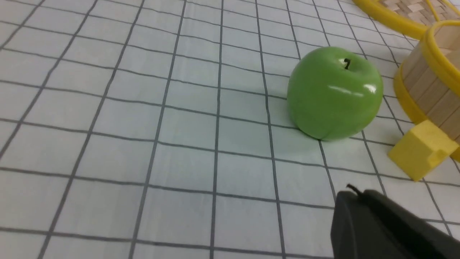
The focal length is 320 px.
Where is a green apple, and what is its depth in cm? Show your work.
Position in the image: (336, 83)
Edge pixels: (290, 77), (376, 113)
Size in the image = √((376 − 290)² + (113 − 77)²) = 93 px
Physical size ≈ 7.7 cm
Distance from the camera = focal length × physical size / size in the image = 320 × 7.7 / 93 = 26.5 cm
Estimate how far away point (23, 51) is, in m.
0.286
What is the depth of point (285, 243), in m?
0.220
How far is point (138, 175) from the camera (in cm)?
22.9
